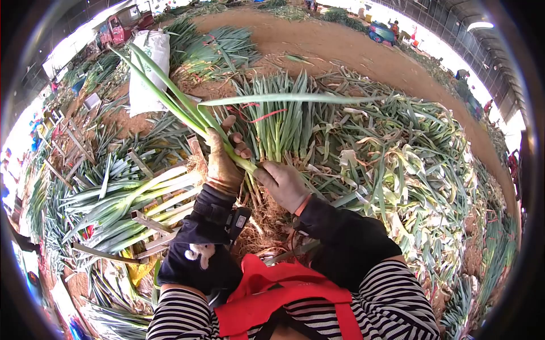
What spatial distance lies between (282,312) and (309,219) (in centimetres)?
19.0

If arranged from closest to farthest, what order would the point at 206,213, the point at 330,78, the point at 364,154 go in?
the point at 206,213
the point at 364,154
the point at 330,78

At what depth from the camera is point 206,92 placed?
1.320 m

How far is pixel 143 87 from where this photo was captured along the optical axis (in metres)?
0.984

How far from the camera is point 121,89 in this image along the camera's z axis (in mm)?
1411

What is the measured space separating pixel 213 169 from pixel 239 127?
0.787m

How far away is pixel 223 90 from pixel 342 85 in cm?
109.8

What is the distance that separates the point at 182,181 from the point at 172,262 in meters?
0.505

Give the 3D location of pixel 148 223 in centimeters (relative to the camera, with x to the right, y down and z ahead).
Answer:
(-43.0, 19.6, 50.4)

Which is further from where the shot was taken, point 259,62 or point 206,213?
point 259,62

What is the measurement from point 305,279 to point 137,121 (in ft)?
5.370

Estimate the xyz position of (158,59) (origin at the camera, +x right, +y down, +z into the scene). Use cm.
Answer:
(-84.6, -85.7, 94.6)

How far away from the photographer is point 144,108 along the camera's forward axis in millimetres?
1096

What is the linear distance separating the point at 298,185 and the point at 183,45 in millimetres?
1830

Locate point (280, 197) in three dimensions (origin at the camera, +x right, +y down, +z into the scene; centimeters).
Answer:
(2.6, 5.6, 34.4)

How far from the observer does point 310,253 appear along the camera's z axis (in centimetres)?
70.3

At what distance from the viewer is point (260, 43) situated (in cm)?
199.0

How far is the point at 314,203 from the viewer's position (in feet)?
1.076

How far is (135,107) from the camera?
1071 mm

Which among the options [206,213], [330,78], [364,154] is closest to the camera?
[206,213]

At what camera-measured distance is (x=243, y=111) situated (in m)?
1.142
